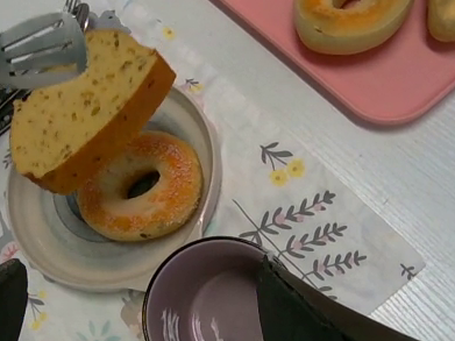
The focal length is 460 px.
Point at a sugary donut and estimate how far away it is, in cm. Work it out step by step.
Pixel: (151, 214)
Opposite edges: (101, 233), (192, 150)
Size in the image = sqrt((192 - 101)^2 + (233 - 150)^2) = 123 px
Real size ≈ 9.1 cm
Distance from the camera = focal length * real size / size in the image = 460 * 9.1 / 123 = 34.0 cm
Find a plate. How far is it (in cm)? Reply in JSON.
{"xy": [56, 240], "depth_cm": 38.4}
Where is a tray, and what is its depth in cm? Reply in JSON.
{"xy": [389, 85], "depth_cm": 33.2}
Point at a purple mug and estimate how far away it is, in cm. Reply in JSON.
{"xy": [200, 307], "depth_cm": 31.8}
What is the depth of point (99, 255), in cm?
36.7
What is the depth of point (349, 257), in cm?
31.3
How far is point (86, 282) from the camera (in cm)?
36.3
